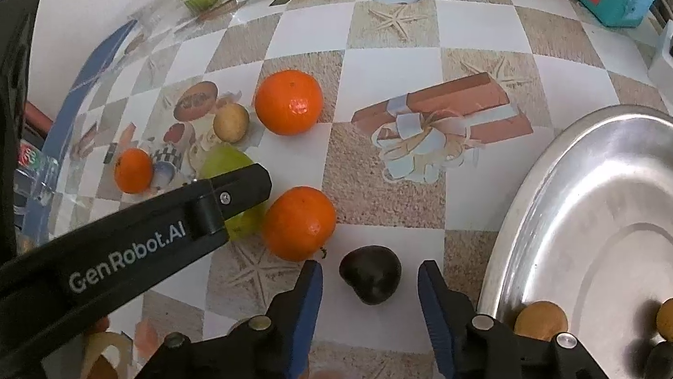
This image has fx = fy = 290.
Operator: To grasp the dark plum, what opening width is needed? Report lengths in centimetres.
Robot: That'd be about 2.4 cm.
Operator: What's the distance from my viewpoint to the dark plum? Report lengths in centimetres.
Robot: I'd estimate 11.9 cm.
